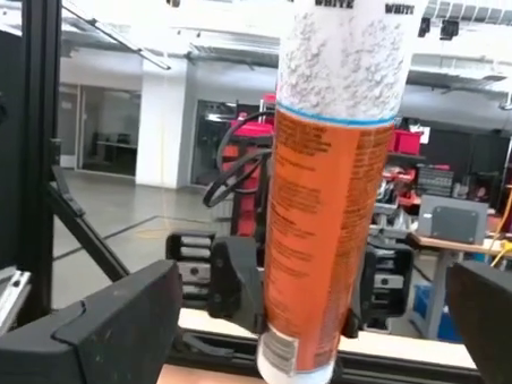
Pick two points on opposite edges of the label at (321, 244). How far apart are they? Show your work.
Actual size ≈ 4.3 cm
Edge pixels: (267, 237), (363, 250)
Apparent size = √((363 - 267)² + (250 - 237)²) = 97 px
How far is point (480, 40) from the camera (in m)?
4.011
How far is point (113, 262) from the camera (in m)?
0.500
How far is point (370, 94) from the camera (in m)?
0.128
